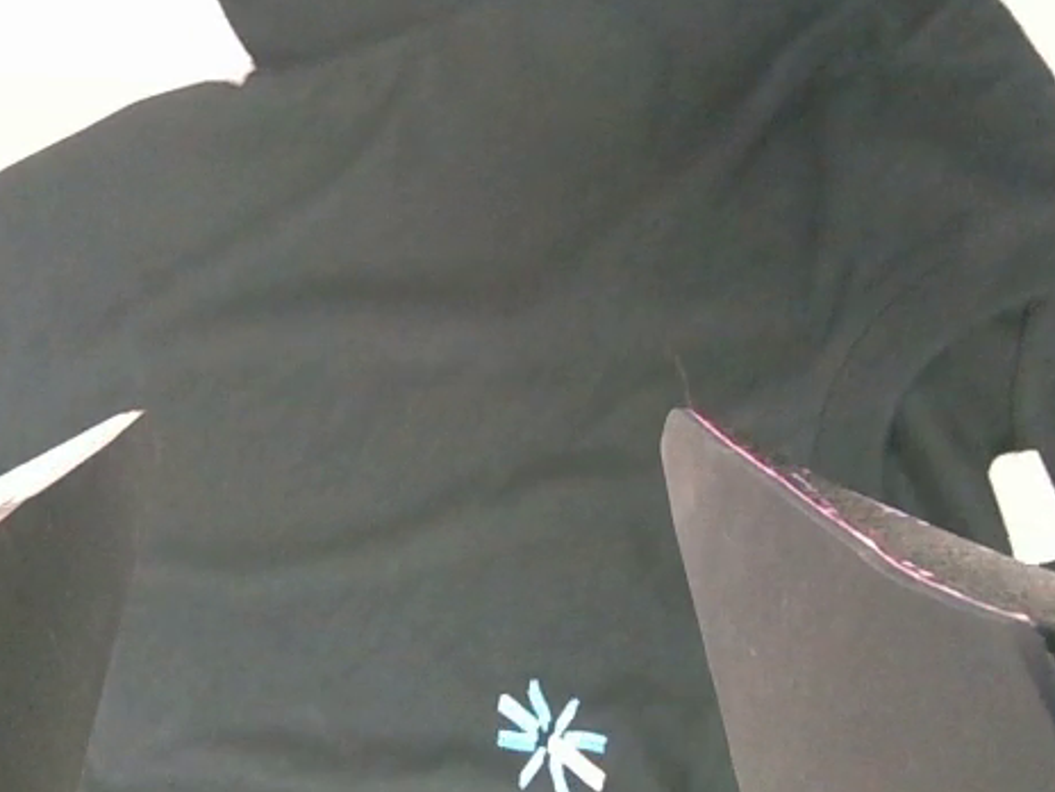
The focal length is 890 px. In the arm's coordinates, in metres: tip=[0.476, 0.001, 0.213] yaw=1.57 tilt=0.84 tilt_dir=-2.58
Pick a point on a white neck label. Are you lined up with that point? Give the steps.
White neck label: at (1033, 506)
Spot straight below the gripper: (703, 280)
Offset right in the image ≈ 0.109 m
Offset up in the image ≈ -0.067 m
Image right, in the arm's axes = (cos(yaw), sin(yaw)) = (cos(1.57), sin(1.57)) = (0.001, 1.000)
Image up, in the arm's axes = (-sin(yaw), cos(yaw)) = (-1.000, 0.001)
Move = offset right × image right + offset up × image up = 0.109 × (0.001, 1.000) + (-0.067) × (-1.000, 0.001) = (0.067, 0.109) m
New position = tip + move = (0.476, 0.001) + (0.067, 0.109) = (0.543, 0.110) m
Distance to move = √(0.067² + 0.109²) = 0.128 m
Lined up (within 0.02 m)? 0.128 ≥ 0.02, so no
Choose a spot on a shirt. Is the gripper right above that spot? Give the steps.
Shirt: at (546, 276)
Spot straight below the gripper: (703, 280)
Offset right in the image ≈ -0.061 m
Offset up in the image ≈ -0.003 m
Image right, in the arm's axes = (cos(yaw), sin(yaw)) = (cos(1.57), sin(1.57)) = (0.001, 1.000)
Image up, in the arm's axes = (-sin(yaw), cos(yaw)) = (-1.000, 0.001)
Move = offset right × image right + offset up × image up = -0.061 × (0.001, 1.000) + (-0.003) × (-1.000, 0.001) = (0.003, -0.061) m
New position = tip + move = (0.476, 0.001) + (0.003, -0.061) = (0.479, -0.060) m
Distance to move = √(0.003² + (-0.061)²) = 0.061 m
Lined up (within 0.02 m)? 0.061 ≥ 0.02, so no
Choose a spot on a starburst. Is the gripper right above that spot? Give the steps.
Starburst: at (551, 745)
Spot straight below the gripper: (703, 280)
Offset right in the image ≈ -0.054 m
Offset up in the image ≈ -0.214 m
Image right, in the arm's axes = (cos(yaw), sin(yaw)) = (cos(1.57), sin(1.57)) = (0.001, 1.000)
Image up, in the arm's axes = (-sin(yaw), cos(yaw)) = (-1.000, 0.001)
Move = offset right × image right + offset up × image up = -0.054 × (0.001, 1.000) + (-0.214) × (-1.000, 0.001) = (0.214, -0.054) m
New position = tip + move = (0.476, 0.001) + (0.214, -0.054) = (0.690, -0.053) m
Distance to move = √(0.214² + (-0.054)²) = 0.221 m
Lined up (within 0.02 m)? 0.221 ≥ 0.02, so no
